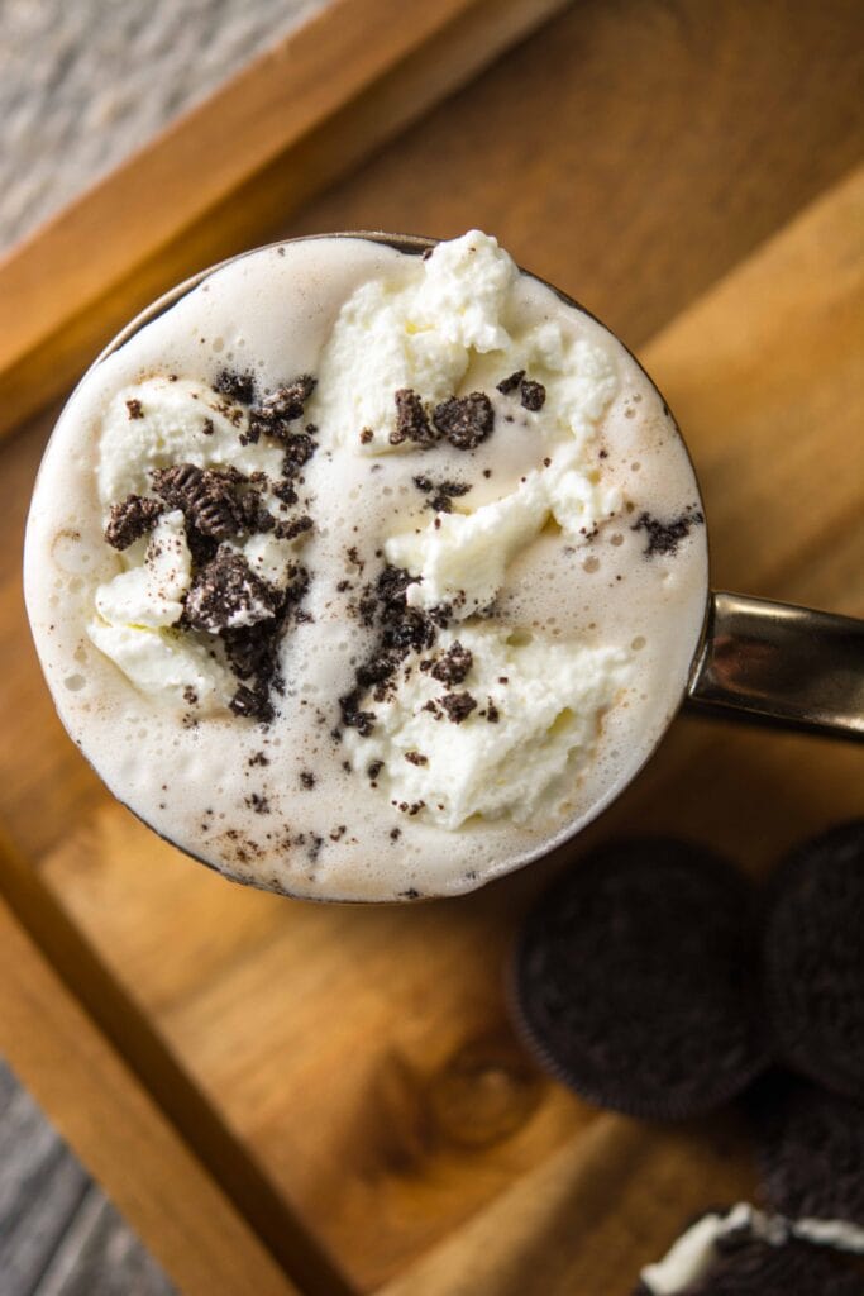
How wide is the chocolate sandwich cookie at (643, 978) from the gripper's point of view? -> Best guess: 1.8 inches.
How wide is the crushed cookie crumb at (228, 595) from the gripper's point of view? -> Best guess: 0.4 inches.
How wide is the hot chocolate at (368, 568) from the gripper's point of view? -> Best guess: 3.4 inches.
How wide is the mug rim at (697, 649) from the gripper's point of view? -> Best guess: 3.4 inches.
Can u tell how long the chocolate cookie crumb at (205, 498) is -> Roughly 0.5 inches.
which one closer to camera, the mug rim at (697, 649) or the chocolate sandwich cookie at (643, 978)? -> That would be the mug rim.
